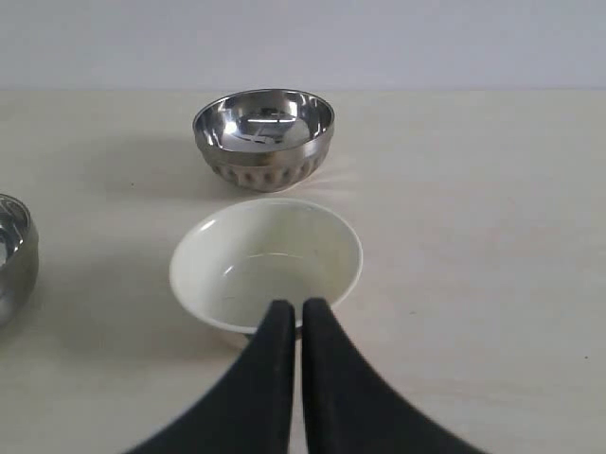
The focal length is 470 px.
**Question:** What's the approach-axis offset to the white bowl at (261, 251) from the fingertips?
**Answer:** 24.0 cm

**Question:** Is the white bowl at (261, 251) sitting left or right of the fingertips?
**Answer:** Left

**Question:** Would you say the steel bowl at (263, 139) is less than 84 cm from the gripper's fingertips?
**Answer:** Yep

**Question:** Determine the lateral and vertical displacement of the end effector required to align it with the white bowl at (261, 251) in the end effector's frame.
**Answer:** 2.9 cm to the left; 9.2 cm down

